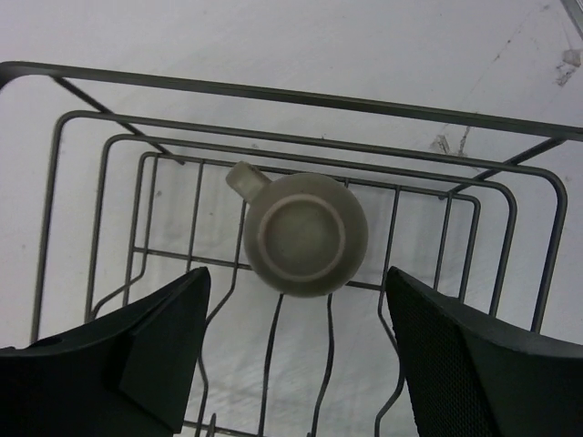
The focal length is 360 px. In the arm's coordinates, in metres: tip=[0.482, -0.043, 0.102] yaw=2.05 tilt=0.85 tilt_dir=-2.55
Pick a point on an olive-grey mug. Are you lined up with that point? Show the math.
Olive-grey mug: pixel (305, 235)
Where the gripper would land, going straight down: (299, 262)
Gap right in the image ≈ 0.003 m
Gap up in the image ≈ 0.012 m
Image right, in the arm's axes = (cos(yaw), sin(yaw)) = (cos(2.05), sin(2.05)) = (-0.461, 0.887)
Image up, in the arm's axes = (-sin(yaw), cos(yaw)) = (-0.887, -0.461)
Move = gap right × image right + gap up × image up = 0.003 × (-0.461, 0.887) + 0.012 × (-0.887, -0.461) = (-0.012, -0.003) m
New position = tip + move = (0.482, -0.043) + (-0.012, -0.003) = (0.470, -0.046) m
Length of the move = √((-0.012)² + (-0.003)²) = 0.012 m
Lined up (within 0.02 m)? 0.012 < 0.02, so yes
